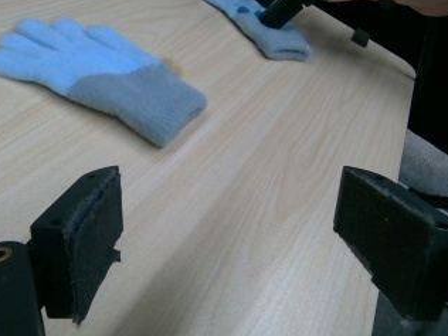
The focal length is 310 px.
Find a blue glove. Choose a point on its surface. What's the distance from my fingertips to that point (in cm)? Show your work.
Where the fingertips would meet: at (229, 186), depth: about 11.4 cm
Blue glove: at (94, 74), depth: about 19.0 cm
Forward = object depth - fingertip depth = 19.0 - 11.4 = 7.6 cm
Right of the fingertips: about -7.7 cm
Down from the fingertips: about -6.4 cm
Total distance = sqrt(forward^2 + right^2 + down^2) = sqrt(7.6^2 + (-7.7)^2 + (-6.4)^2) = 12.6 cm
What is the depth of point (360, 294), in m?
0.170
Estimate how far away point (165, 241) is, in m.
0.154
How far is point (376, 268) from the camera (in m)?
0.079
